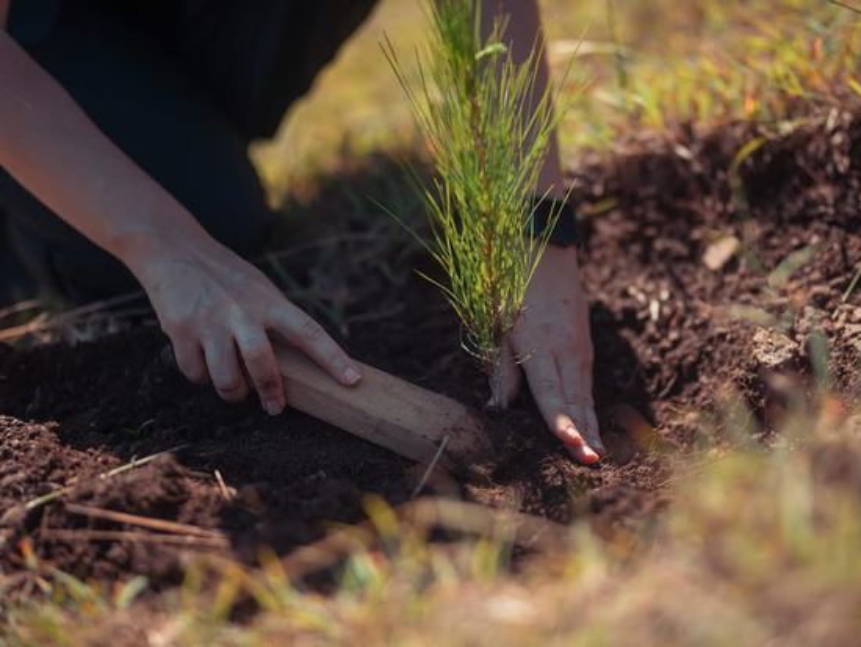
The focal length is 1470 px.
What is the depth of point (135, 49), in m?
1.367
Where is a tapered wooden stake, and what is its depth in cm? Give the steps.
Pixel: (387, 412)
Endpoints: (280, 373), (490, 450)
Apparent size = sqrt((490 - 280)^2 + (450 - 373)^2) = 224 px
Actual size ≈ 15.9 cm
Distance = focal length * actual size / apparent size = 1470 * 15.9 / 224 = 104.3 cm
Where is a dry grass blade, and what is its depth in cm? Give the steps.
Pixel: (135, 538)
Endpoints: (44, 533), (227, 542)
Apparent size = sqrt((227 - 44)^2 + (542 - 533)^2) = 183 px
Actual size ≈ 11.7 cm
Distance = focal length * actual size / apparent size = 1470 * 11.7 / 183 = 94.0 cm
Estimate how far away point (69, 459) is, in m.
1.018
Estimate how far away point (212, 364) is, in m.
1.033
